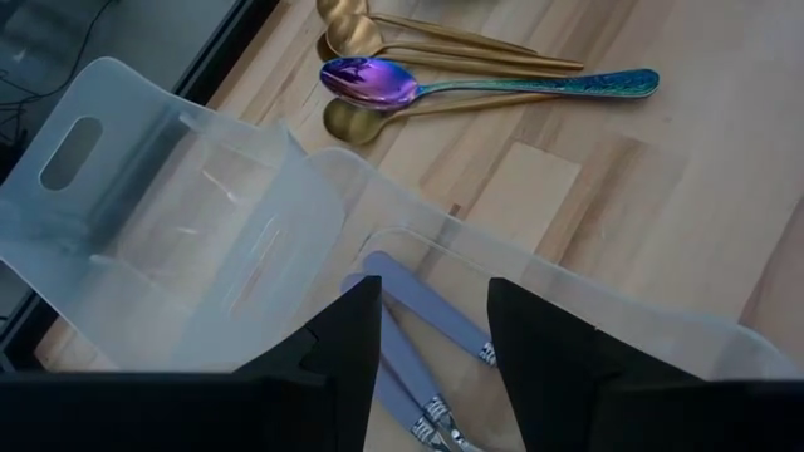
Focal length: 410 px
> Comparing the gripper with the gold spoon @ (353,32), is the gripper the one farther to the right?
Yes.
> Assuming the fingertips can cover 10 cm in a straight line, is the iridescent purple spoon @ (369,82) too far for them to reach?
Yes.
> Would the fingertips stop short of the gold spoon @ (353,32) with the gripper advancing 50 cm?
No.
